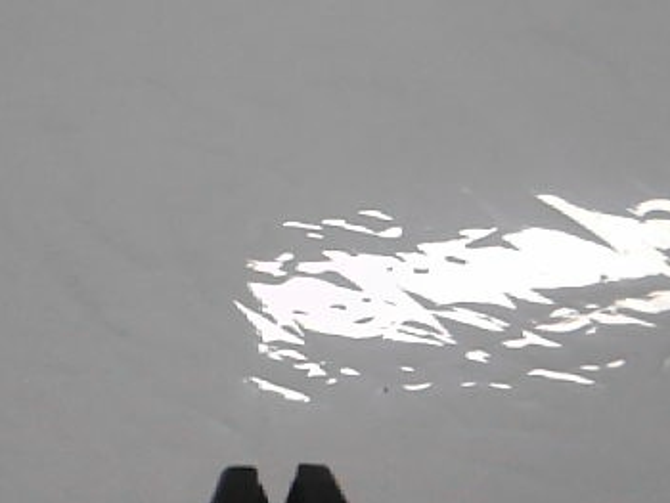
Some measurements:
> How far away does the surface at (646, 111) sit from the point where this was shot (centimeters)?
Around 23.9 centimeters
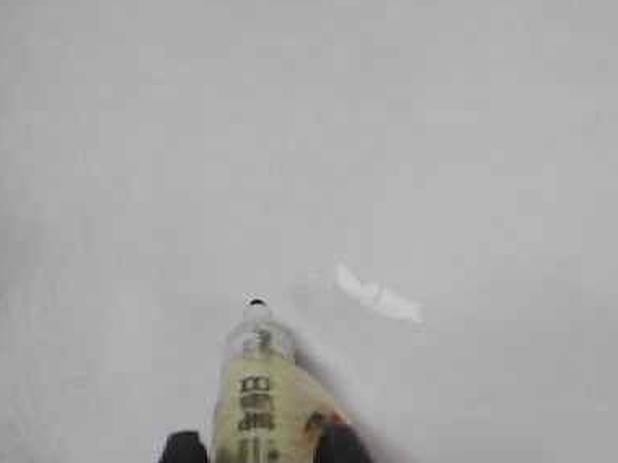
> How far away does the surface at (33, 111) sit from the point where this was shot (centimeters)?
Around 30.3 centimeters
